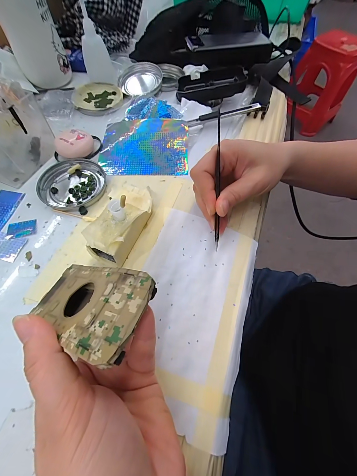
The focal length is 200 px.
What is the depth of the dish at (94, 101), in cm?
33.8
